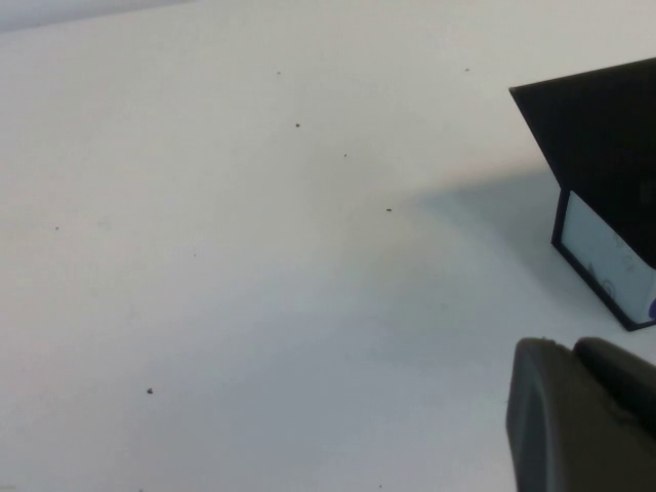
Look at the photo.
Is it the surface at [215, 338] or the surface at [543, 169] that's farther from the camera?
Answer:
the surface at [543, 169]
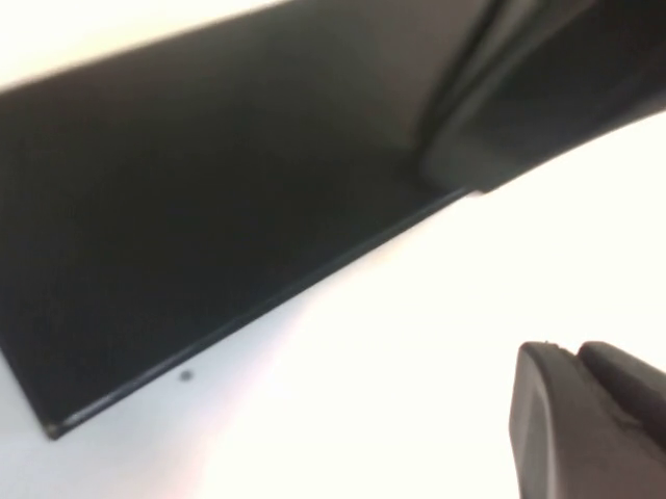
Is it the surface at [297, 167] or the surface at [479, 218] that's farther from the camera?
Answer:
the surface at [479, 218]
